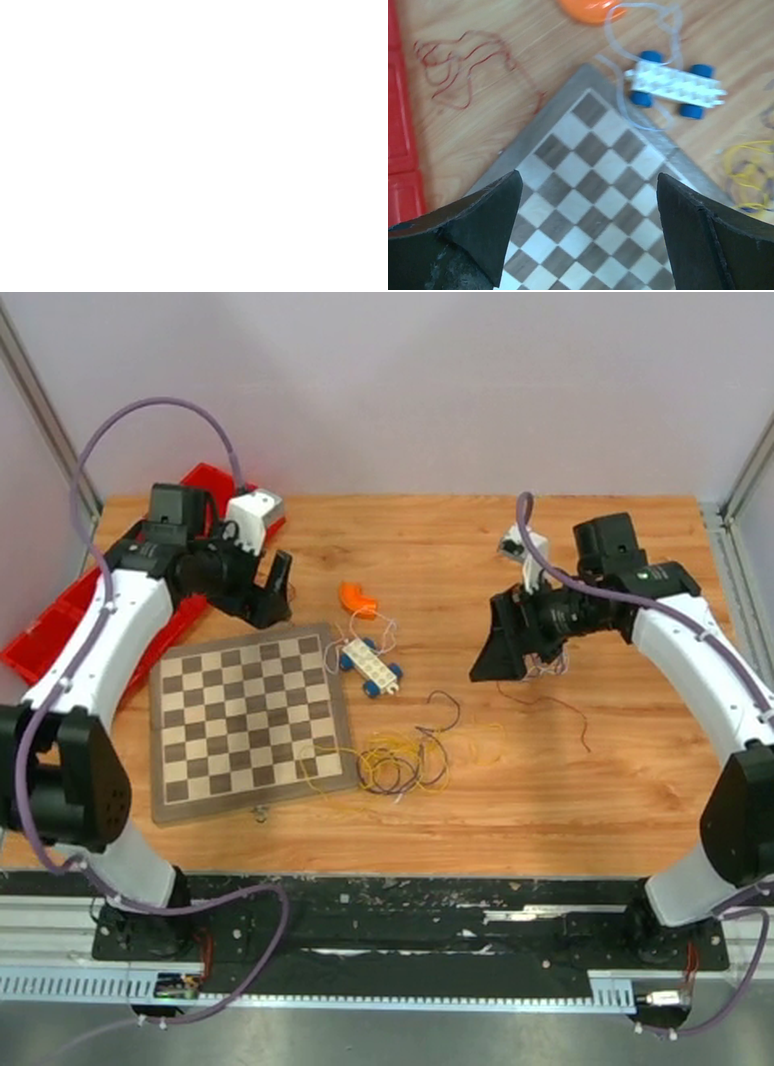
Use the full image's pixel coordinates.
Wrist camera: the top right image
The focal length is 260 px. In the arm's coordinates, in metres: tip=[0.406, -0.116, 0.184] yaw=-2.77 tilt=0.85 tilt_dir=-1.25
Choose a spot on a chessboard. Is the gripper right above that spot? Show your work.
Chessboard: pixel (596, 152)
Where the gripper would land: (580, 158)
Gap right in the image ≈ 0.018 m
Gap up in the image ≈ 0.007 m
Image right, in the arm's axes = (cos(yaw), sin(yaw)) = (cos(-2.77), sin(-2.77)) = (-0.932, -0.363)
Image up, in the arm's axes = (-sin(yaw), cos(yaw)) = (0.363, -0.932)
Move = gap right * image right + gap up * image up = 0.018 * (-0.932, -0.363) + 0.007 * (0.363, -0.932) = (-0.014, -0.013) m
Goal = tip + move = (0.406, -0.116) + (-0.014, -0.013) = (0.392, -0.129) m
Distance to move = sqrt((-0.014)^2 + (-0.013)^2) = 0.019 m
Lined up (within 0.02 m)? 0.019 < 0.02, so yes
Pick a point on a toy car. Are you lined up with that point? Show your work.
Toy car: pixel (676, 84)
Where the gripper would land: (580, 158)
Gap right in the image ≈ 0.106 m
Gap up in the image ≈ 0.083 m
Image right, in the arm's axes = (cos(yaw), sin(yaw)) = (cos(-2.77), sin(-2.77)) = (-0.932, -0.363)
Image up, in the arm's axes = (-sin(yaw), cos(yaw)) = (0.363, -0.932)
Move = gap right * image right + gap up * image up = 0.106 * (-0.932, -0.363) + 0.083 * (0.363, -0.932) = (-0.069, -0.116) m
Goal = tip + move = (0.406, -0.116) + (-0.069, -0.116) = (0.337, -0.232) m
Distance to move = sqrt((-0.069)^2 + (-0.116)^2) = 0.135 m
Lined up (within 0.02 m)? 0.135 >= 0.02, so no
